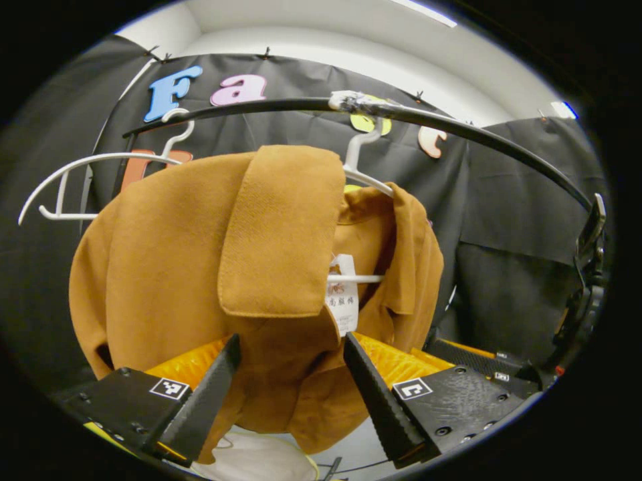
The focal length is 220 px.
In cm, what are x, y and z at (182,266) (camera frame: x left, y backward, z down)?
(6.8, -8.8, 1.5)

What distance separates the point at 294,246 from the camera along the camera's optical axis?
0.10m

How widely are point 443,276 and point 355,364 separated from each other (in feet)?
2.94

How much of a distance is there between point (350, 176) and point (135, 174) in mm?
802

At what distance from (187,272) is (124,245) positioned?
0.04 metres

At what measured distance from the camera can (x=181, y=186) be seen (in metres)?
0.09

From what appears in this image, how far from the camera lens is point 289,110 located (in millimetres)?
157

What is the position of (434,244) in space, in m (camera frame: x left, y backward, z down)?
(-0.120, -0.200, 0.004)

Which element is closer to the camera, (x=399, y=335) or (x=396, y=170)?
(x=399, y=335)

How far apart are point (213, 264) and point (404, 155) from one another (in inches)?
31.77

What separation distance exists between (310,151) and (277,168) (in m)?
0.03

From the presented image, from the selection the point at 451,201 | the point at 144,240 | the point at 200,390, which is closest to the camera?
the point at 200,390

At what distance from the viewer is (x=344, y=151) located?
672 millimetres

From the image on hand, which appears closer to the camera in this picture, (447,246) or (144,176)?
(144,176)

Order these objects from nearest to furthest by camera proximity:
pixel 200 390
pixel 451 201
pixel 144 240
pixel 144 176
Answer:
pixel 200 390, pixel 144 240, pixel 144 176, pixel 451 201

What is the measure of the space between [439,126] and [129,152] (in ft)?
1.50

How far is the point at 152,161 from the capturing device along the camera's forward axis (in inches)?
20.79

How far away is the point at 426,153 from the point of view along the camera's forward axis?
28.07 inches

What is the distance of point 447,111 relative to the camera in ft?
2.38

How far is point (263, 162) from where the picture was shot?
0.10 meters

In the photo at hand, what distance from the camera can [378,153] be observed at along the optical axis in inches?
27.38

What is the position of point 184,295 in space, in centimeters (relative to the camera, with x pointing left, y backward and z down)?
(6.9, -8.9, 3.3)

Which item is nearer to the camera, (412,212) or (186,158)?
(412,212)
